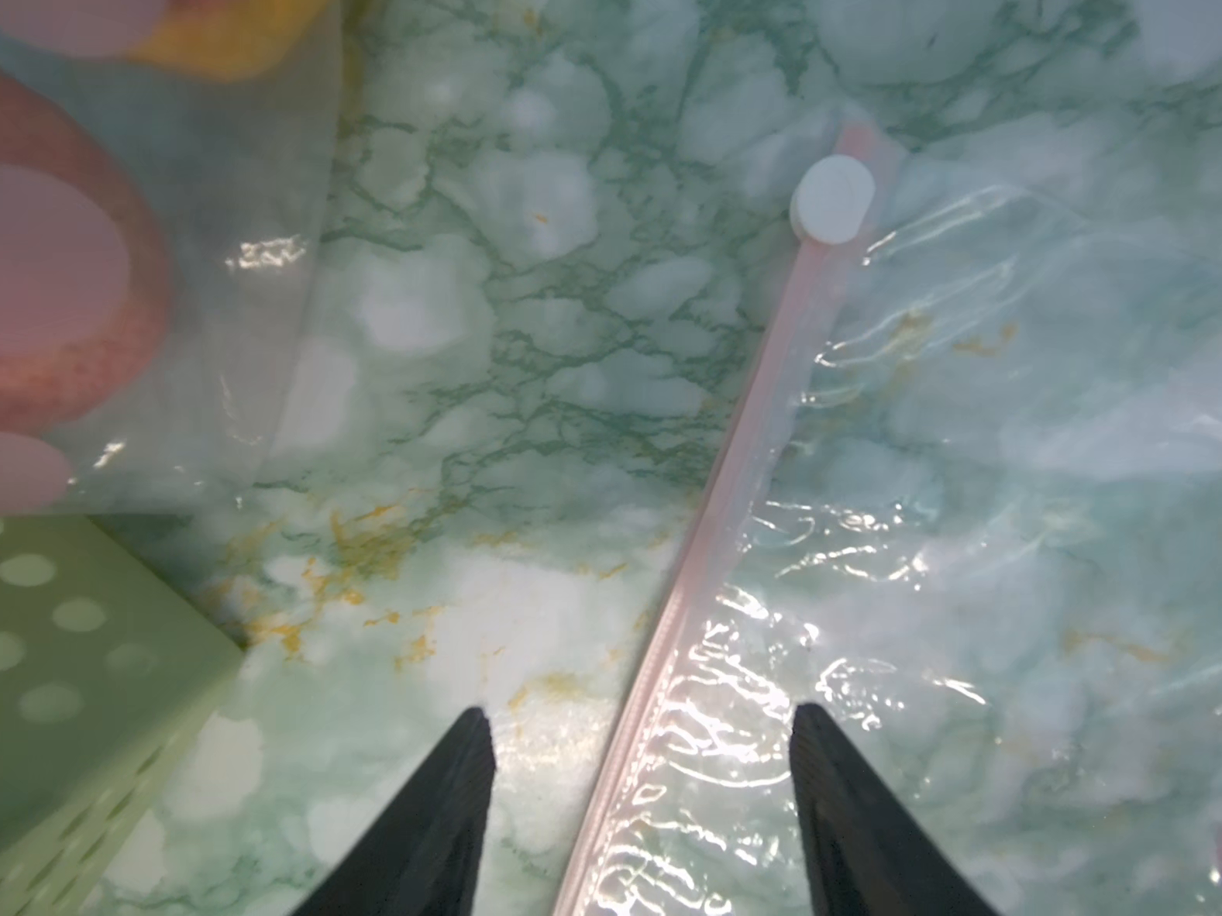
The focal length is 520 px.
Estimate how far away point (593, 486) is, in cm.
12.8
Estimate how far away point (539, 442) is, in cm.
12.7
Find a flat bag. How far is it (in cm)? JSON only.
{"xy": [1021, 469], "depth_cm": 12.0}
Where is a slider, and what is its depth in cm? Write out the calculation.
Position in the image: (833, 200)
Edges: (798, 184), (865, 215)
Apparent size = √((865 - 798)² + (215 - 184)²) = 74 px
Real size ≈ 1.6 cm
Distance from the camera = focal length · real size / apparent size = 520 · 1.6 / 74 = 11.2 cm
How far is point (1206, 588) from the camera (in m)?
0.121
